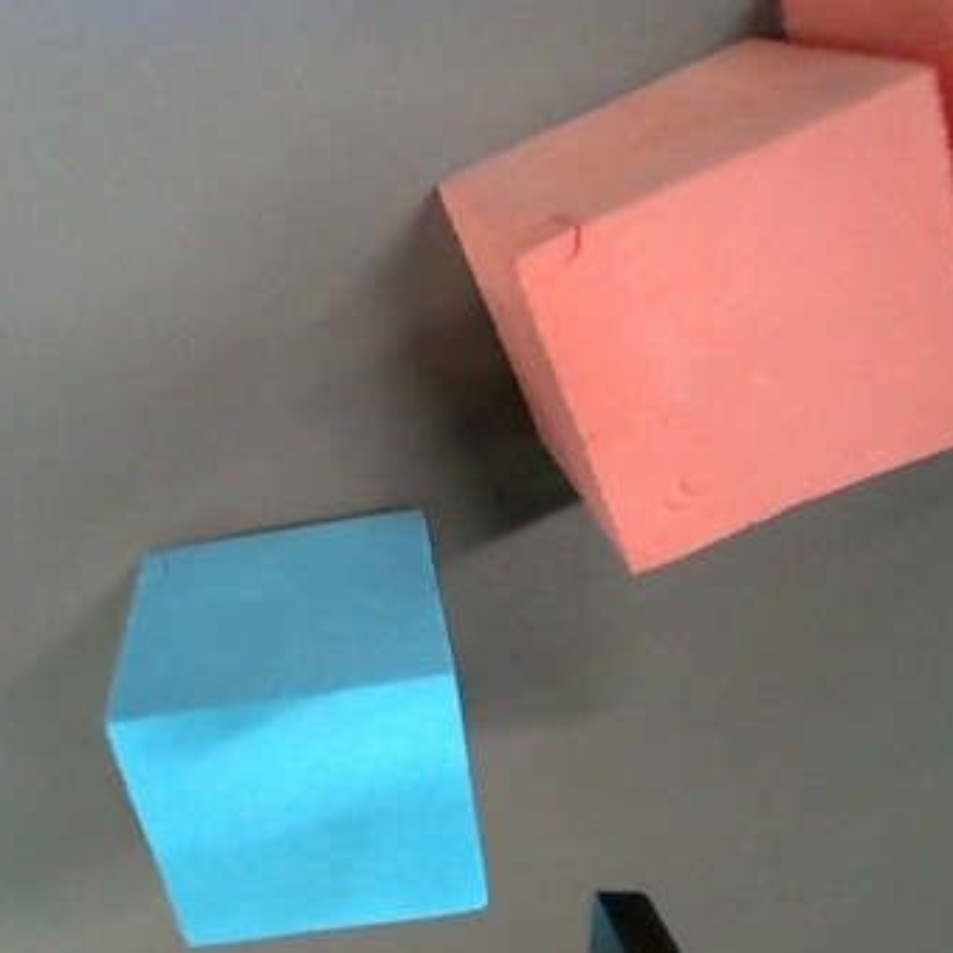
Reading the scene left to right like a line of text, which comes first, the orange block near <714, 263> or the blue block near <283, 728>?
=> the blue block
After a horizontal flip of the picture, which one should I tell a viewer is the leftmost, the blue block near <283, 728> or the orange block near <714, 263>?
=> the orange block
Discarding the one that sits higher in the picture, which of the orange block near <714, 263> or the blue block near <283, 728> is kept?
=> the blue block
